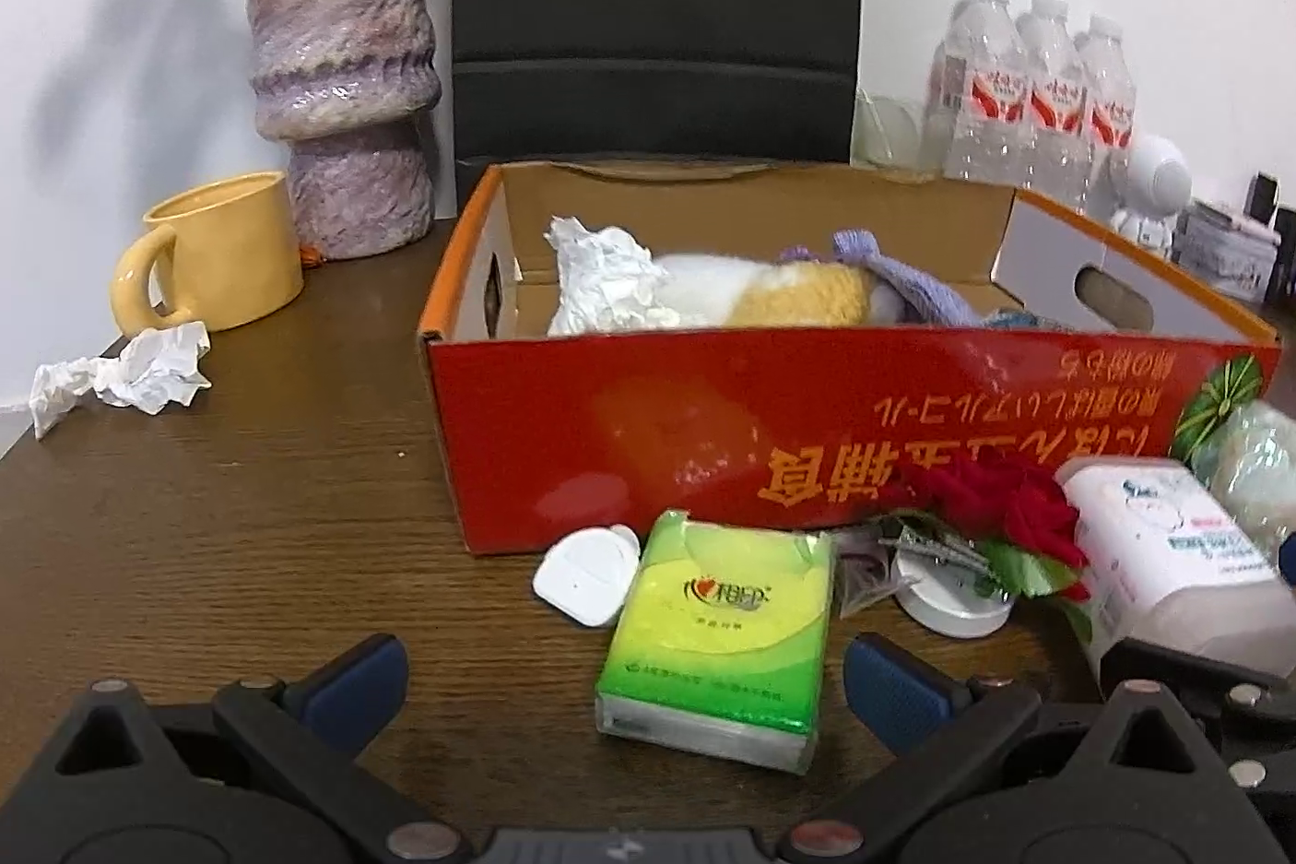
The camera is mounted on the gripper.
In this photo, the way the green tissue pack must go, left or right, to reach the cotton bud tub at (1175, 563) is right.
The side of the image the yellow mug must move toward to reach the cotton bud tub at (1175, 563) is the right.
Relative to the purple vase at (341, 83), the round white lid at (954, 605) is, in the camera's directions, 26.8 centimeters to the right, 27.8 centimeters down and 17.9 centimeters back.
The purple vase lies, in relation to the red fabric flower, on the left side of it in the image.
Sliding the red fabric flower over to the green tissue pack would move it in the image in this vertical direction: down.
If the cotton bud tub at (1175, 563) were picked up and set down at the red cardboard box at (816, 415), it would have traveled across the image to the left.
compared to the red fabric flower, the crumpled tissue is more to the left in this shot.
